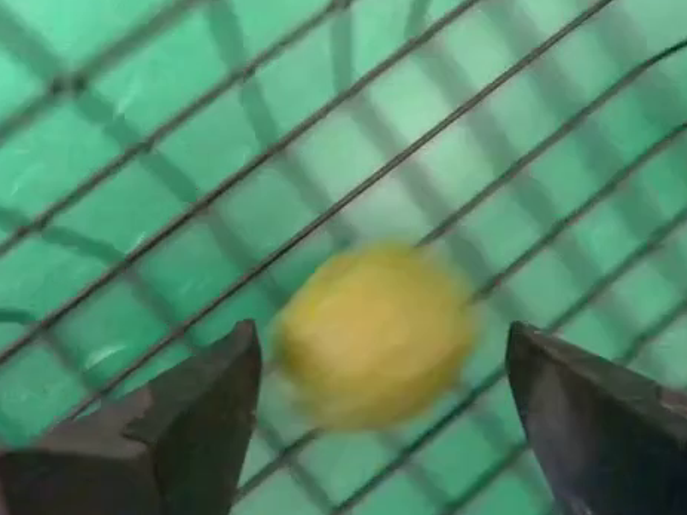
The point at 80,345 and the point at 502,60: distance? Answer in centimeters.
15.6 cm
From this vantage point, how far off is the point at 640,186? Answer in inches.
6.4 in
